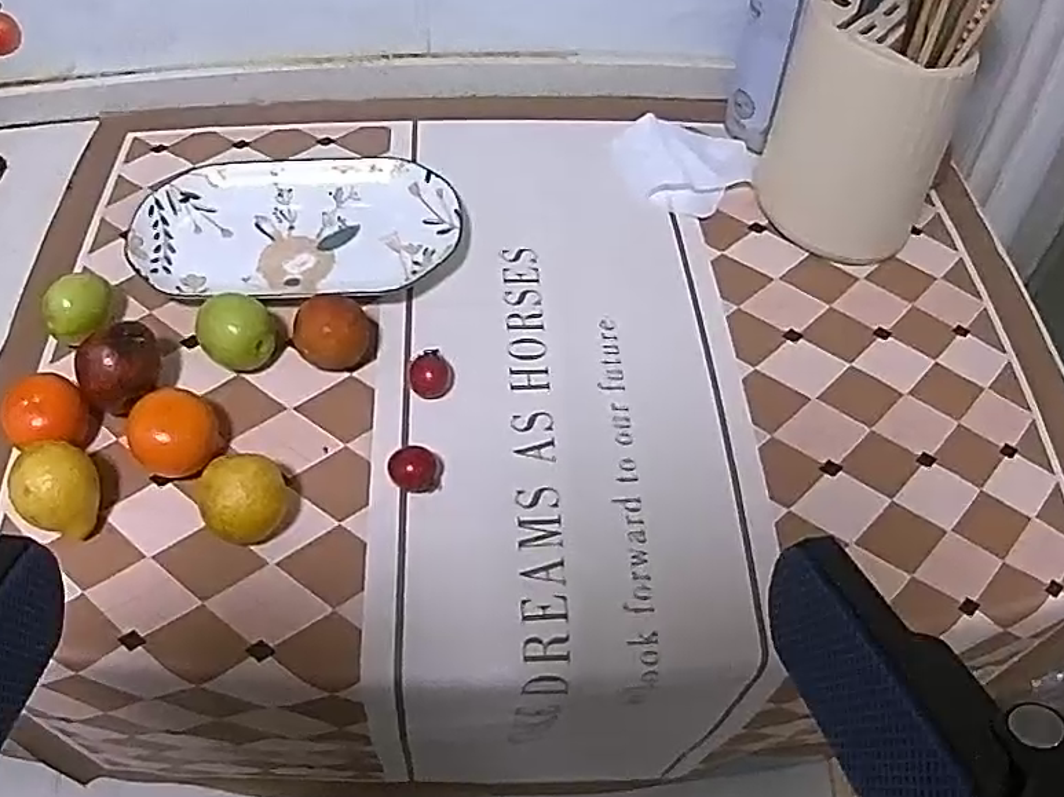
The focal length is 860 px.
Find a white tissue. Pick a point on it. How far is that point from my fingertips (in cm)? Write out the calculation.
Where the fingertips would meet: at (424, 534), depth ≈ 12.9 cm
White tissue: at (675, 160), depth ≈ 73.4 cm
Ahead = object depth - fingertip depth = 73.4 - 12.9 = 60.5 cm
Right of the fingertips ≈ 23.0 cm
Down from the fingertips ≈ -16.1 cm
Total distance = sqrt(ahead^2 + right^2 + down^2) = sqrt(60.5^2 + 23.0^2 + (-16.1)^2) = 66.7 cm
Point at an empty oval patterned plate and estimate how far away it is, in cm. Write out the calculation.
Position in the image: (299, 223)
Edge pixels: (126, 231), (468, 226)
Apparent size = sqrt((468 - 126)^2 + (231 - 226)^2) = 342 px
True size ≈ 28.1 cm
Depth = focal length * true size / apparent size = 860 * 28.1 / 342 = 70.7 cm
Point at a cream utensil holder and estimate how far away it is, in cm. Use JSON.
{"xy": [860, 156], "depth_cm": 58.6}
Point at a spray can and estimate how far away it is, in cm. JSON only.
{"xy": [782, 8], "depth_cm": 64.7}
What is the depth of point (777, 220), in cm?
68.4
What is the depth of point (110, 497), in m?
0.54
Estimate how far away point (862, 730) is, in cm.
7.8
